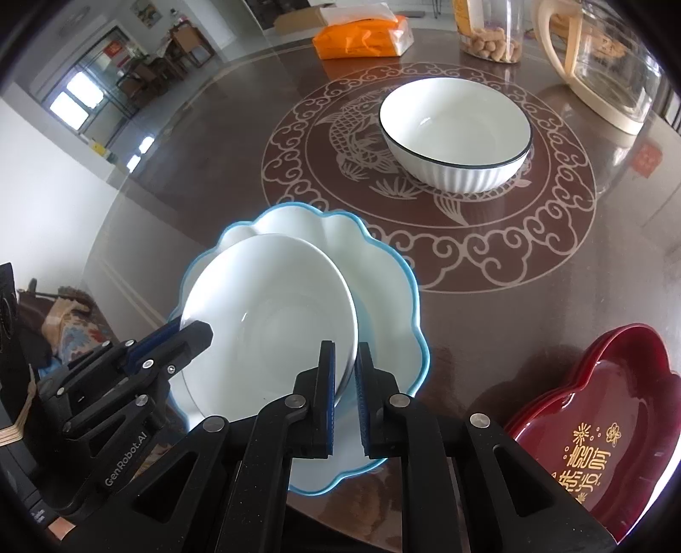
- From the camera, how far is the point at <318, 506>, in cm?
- 14.2 cm.
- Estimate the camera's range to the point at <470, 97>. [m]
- 0.156 m.
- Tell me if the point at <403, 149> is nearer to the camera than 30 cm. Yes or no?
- Yes.
